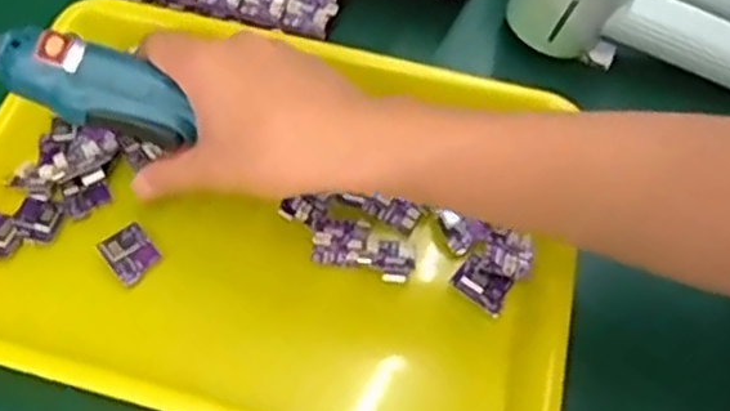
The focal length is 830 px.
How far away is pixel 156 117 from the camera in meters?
0.406

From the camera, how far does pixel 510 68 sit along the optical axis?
57.6 centimetres

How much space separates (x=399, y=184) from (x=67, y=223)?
0.636 ft

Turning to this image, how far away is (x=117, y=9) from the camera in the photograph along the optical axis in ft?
1.681

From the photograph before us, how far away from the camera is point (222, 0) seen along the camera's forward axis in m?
0.522

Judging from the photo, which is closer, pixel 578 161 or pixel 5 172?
pixel 578 161

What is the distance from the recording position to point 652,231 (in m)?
0.391

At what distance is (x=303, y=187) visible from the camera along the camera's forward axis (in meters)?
0.395

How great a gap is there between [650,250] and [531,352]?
0.074 meters

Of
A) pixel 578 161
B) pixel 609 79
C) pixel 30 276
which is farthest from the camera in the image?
pixel 609 79

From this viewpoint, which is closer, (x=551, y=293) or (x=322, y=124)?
(x=322, y=124)

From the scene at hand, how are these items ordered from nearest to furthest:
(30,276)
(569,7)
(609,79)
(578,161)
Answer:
(578,161), (30,276), (569,7), (609,79)

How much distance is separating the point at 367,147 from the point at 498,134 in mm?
60

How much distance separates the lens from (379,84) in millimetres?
504

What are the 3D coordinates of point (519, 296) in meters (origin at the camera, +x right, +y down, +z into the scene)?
(0.080, 0.048, 0.447)

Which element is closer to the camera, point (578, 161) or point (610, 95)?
point (578, 161)

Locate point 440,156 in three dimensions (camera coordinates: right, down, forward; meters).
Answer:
(0.034, -0.023, 0.386)

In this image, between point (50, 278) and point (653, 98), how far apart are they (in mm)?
396

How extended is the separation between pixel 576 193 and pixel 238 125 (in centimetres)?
16.1

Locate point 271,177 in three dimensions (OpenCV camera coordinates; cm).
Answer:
(-4.6, -1.4, 39.7)

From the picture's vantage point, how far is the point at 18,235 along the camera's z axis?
43.6cm

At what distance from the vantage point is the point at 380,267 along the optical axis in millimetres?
447

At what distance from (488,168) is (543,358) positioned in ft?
0.322
